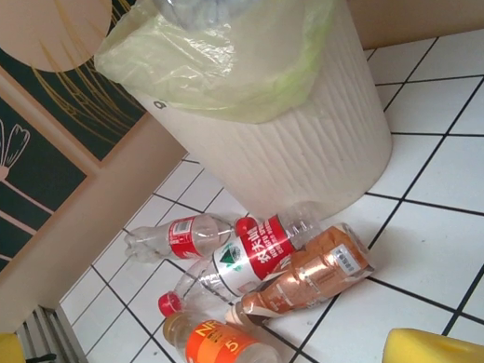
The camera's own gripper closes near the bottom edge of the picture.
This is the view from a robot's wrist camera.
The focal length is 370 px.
Q: Determine the left-right offset of the orange-labelled bottle located at x=227, y=356 from the fingertips.
A: It comes to 0.027 metres right.
Q: How far in front of the tool tip does the red-labelled bottle located at x=185, y=237 sit along the gripper's pointing direction, ignoring sideways offset?
A: 0.376 metres ahead.
Q: Is the red-labelled bottle located at x=185, y=237 to the gripper's left or to its right?
A: Left, no doubt.
Q: Is it an upward or downward move in the gripper's image to point at the orange-labelled bottle located at x=227, y=356?
A: Down.
Q: How far from the camera would you say the orange-labelled bottle located at x=227, y=356 is?
A: I'd say 0.333 metres.
